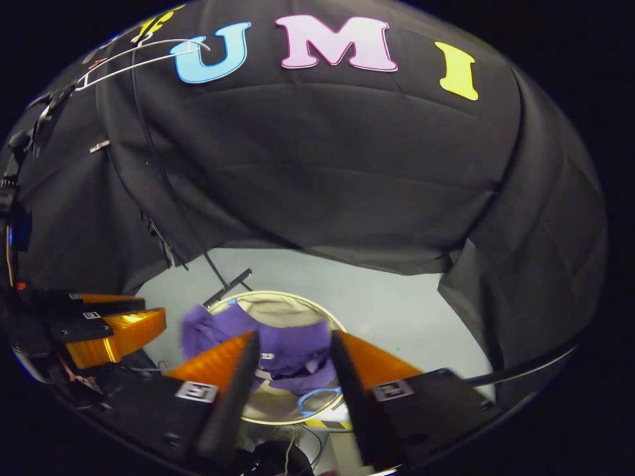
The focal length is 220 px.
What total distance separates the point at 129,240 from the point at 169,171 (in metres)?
0.52

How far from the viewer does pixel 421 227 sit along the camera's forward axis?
88.4cm

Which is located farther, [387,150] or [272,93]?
[387,150]

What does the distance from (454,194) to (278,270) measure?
35.82 inches

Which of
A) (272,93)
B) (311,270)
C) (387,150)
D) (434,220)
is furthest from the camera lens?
(311,270)

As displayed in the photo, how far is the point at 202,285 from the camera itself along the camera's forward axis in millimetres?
953

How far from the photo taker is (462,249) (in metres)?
0.97

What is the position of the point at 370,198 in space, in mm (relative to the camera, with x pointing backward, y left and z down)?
(-782, -206, -173)

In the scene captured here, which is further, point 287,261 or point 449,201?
point 287,261

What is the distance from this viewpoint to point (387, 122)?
544 mm

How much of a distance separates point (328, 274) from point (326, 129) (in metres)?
0.73

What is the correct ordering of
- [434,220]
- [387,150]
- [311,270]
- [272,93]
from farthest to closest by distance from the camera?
1. [311,270]
2. [434,220]
3. [387,150]
4. [272,93]

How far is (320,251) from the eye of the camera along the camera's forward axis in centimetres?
103.5

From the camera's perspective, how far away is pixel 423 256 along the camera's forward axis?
1054 millimetres

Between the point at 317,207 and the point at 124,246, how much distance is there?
1.04m

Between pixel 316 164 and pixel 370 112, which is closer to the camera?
pixel 370 112

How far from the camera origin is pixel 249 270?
98.4 centimetres

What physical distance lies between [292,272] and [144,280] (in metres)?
0.93

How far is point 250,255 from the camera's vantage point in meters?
1.07

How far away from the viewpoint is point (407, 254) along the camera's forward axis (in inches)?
41.34

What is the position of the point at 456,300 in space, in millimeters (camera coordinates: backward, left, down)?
(-973, -812, 391)

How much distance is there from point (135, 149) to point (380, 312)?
142.3 centimetres

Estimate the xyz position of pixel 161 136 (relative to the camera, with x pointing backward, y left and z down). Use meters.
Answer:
(-0.578, 0.606, -0.476)
